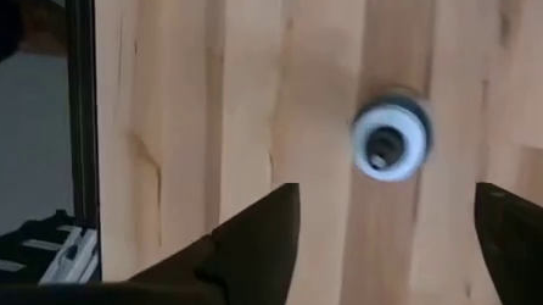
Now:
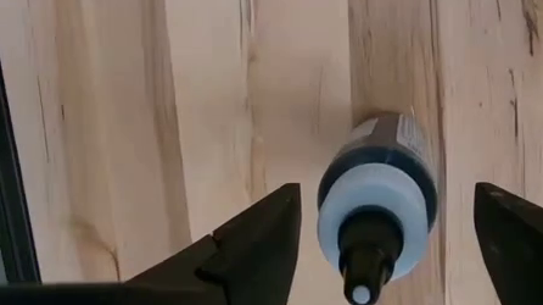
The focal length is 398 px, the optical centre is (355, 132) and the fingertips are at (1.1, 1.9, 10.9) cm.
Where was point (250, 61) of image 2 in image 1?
[287, 27]
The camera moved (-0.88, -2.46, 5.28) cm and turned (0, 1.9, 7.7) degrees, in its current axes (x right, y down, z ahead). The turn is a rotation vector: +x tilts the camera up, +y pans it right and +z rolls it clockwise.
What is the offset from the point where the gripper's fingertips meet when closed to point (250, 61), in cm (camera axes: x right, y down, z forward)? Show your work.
Match in image 1: (287, 27)
Lens distortion: small
Without the rotation = (287, 27) rotated by (0, -1.9, -7.7) degrees = (260, 37)
Disparity in y = 37 - 61 = -24 px
Pixels from centre = 37 - 132 = -95 px
Depth = (focal length * move down - pixels from centre * move ahead) / disparity = (398 * (-2.46) - (-95) * 5.28) / (-24) = (-979.08 - (-501.6)) / (-24) = -477.48 / (-24) = 19.9 cm
Right of the camera = (x - centre x) * depth / focal length = (250 - 355) * 19.9 / 398 = -5.2 cm
Down from the camera = (y - centre y) * depth / focal length = (61 - 132) * 19.9 / 398 = -3.5 cm
Offset = (right, down, depth) - fingertips = (-5.2, -3.5, 19.9) - (1.1, 1.9, 10.9) = (-6.3, -5.4, 9.0) cm
Is that point where the fingertips would close? no
